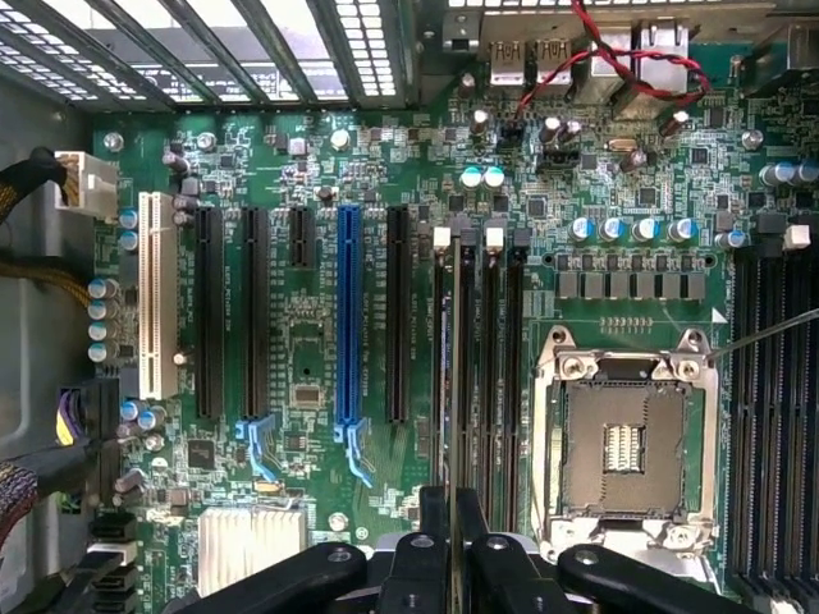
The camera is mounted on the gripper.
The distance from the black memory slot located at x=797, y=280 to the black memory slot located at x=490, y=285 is 4.9 inches.
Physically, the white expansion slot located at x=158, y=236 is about 3.3 inches in length.
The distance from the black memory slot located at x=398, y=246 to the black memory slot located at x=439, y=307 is 1.2 inches.
